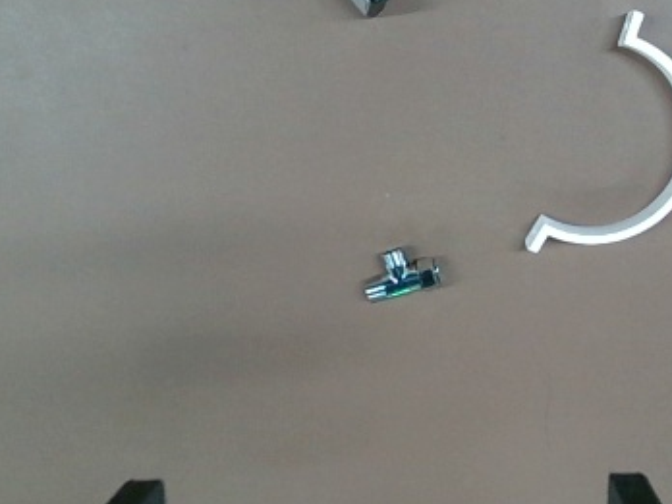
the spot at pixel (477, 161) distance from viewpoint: 22.6 in
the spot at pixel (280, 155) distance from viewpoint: 23.6 in
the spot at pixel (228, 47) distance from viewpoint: 23.0 in
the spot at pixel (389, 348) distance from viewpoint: 24.5 in
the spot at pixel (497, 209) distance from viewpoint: 22.8 in
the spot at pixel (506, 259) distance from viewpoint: 23.2 in
